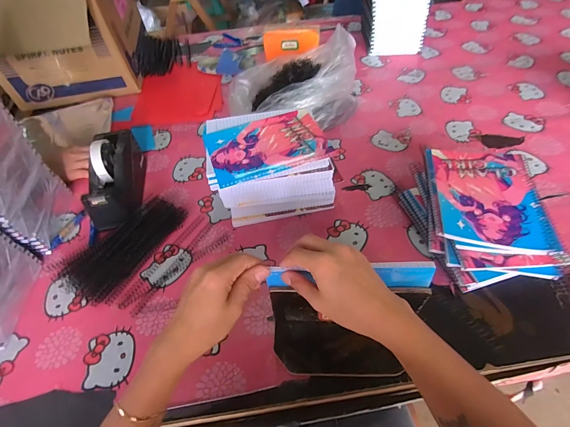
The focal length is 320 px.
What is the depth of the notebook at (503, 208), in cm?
49.9
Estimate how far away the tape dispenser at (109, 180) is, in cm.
63.1
